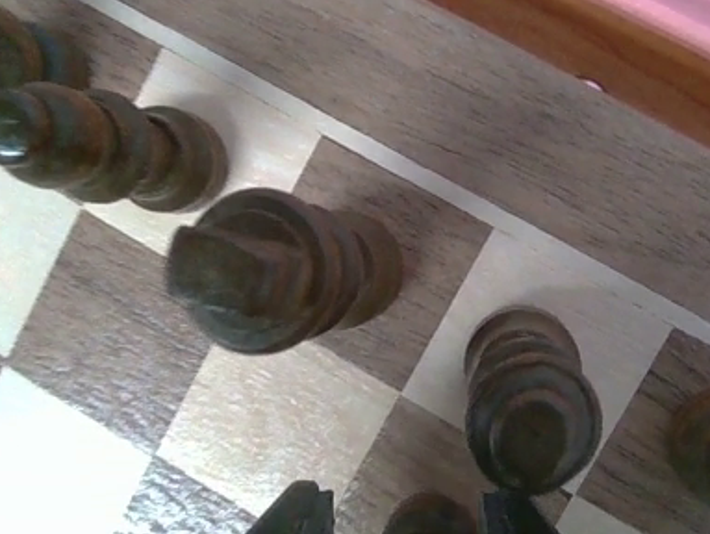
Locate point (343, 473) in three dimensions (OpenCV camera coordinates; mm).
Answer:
(-2, 33, 116)

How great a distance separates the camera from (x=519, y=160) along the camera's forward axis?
4.31 inches

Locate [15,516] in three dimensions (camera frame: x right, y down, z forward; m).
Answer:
(-0.058, 0.043, 0.127)

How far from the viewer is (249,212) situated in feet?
0.231

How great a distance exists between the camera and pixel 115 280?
12.3 cm

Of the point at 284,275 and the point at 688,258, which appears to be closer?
the point at 284,275

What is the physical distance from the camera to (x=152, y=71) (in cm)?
12.1

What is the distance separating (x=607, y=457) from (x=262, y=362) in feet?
0.183

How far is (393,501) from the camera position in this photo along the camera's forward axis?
114 mm

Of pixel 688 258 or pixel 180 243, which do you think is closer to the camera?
pixel 180 243

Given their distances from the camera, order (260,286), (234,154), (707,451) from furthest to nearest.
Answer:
(234,154) → (707,451) → (260,286)

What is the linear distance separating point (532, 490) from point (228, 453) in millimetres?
66

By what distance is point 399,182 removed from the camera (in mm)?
113

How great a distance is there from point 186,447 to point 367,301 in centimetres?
4.3

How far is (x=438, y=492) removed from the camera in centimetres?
11.3

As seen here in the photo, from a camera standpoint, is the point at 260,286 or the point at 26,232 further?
the point at 26,232

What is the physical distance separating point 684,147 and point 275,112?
0.208ft

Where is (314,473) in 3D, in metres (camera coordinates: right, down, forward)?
(-0.006, 0.033, 0.117)

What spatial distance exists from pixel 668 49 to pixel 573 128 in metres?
0.033

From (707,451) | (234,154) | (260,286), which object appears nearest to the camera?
(260,286)

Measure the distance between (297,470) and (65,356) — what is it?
0.044 metres

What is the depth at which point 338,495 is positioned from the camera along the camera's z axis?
0.380 feet

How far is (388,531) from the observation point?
110 mm
